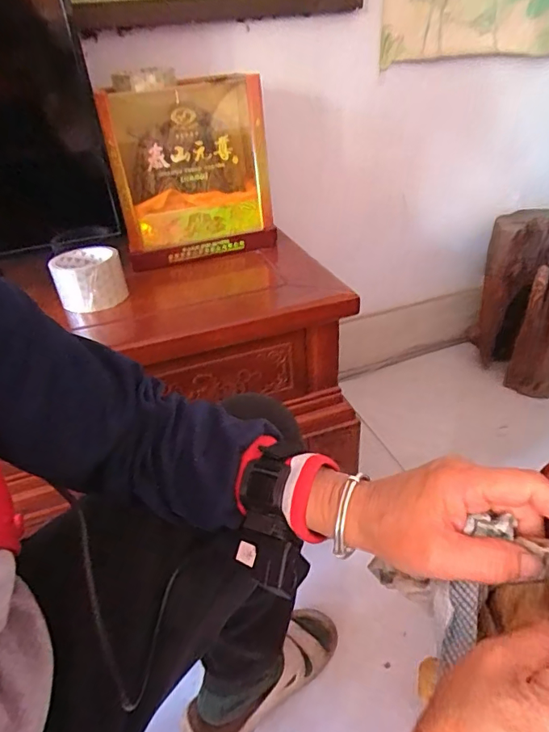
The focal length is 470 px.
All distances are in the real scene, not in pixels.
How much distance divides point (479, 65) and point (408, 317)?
1.944ft

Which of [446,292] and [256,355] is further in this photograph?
[446,292]

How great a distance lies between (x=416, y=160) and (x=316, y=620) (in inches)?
39.54

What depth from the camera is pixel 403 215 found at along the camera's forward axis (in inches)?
47.08

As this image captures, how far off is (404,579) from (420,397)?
3.341ft

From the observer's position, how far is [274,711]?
65.1cm

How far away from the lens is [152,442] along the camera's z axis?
36.3 cm

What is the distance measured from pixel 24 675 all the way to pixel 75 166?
4.282 ft

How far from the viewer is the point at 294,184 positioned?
1.148 meters

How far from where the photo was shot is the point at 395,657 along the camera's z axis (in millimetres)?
691

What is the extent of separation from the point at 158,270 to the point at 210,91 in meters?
0.282

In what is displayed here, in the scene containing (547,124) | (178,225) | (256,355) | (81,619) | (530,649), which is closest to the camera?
(530,649)

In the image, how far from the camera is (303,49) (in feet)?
3.227

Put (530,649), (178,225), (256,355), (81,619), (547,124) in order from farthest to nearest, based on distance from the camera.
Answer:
(547,124) → (178,225) → (256,355) → (81,619) → (530,649)

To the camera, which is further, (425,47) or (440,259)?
(440,259)

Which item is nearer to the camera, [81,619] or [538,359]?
[81,619]

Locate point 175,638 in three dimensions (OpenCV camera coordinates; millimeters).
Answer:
(-84, 233, 403)

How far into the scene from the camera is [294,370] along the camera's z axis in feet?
2.239

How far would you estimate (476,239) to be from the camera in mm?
1259

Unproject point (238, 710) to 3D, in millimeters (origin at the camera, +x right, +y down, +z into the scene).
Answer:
(-46, 440, 602)

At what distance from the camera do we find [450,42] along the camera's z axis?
102.2 centimetres

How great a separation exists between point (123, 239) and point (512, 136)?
99.0 centimetres

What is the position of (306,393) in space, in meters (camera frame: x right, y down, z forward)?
(0.048, 0.040, 0.705)
